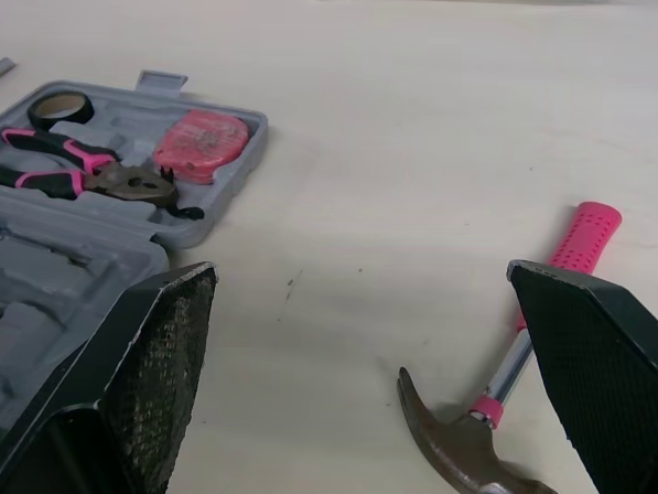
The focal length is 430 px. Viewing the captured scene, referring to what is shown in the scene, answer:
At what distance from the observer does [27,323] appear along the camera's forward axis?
20.2 cm

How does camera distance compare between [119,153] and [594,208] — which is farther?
[119,153]

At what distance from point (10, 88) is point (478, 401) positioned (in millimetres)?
457

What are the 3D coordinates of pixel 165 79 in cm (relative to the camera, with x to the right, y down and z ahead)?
(-12.4, -12.7, 32.3)

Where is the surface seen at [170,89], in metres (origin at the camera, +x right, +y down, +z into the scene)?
(-0.119, -0.118, 0.320)

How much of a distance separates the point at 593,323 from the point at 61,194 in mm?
279

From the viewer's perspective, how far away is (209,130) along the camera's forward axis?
28.5 cm

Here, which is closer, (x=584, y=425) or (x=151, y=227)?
(x=584, y=425)

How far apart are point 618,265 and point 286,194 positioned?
0.19 meters

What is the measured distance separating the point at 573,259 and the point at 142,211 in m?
0.23

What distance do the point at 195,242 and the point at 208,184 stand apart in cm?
4.7

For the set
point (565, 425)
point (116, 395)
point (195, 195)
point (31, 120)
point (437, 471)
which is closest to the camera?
point (116, 395)

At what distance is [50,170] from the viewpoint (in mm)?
281

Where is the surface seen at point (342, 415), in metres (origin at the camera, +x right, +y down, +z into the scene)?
(0.006, 0.072, 0.185)

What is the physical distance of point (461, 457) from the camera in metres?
0.17

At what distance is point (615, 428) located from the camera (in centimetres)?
6.7

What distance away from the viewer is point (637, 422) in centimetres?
6.3

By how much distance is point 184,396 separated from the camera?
7.9 cm

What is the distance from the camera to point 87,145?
284mm

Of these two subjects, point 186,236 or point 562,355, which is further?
point 186,236

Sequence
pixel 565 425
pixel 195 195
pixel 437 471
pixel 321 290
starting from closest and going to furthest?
pixel 565 425 → pixel 437 471 → pixel 321 290 → pixel 195 195

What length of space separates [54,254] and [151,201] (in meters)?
0.06

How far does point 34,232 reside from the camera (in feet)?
0.78
